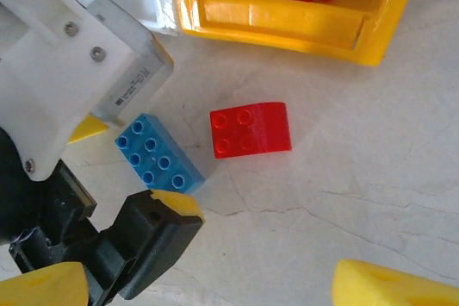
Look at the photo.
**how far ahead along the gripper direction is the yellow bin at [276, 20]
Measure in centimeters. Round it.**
Approx. 13 centimeters.

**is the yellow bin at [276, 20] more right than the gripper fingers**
Yes.

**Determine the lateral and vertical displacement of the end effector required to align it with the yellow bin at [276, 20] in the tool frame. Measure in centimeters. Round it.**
Right 4 centimeters and up 5 centimeters.

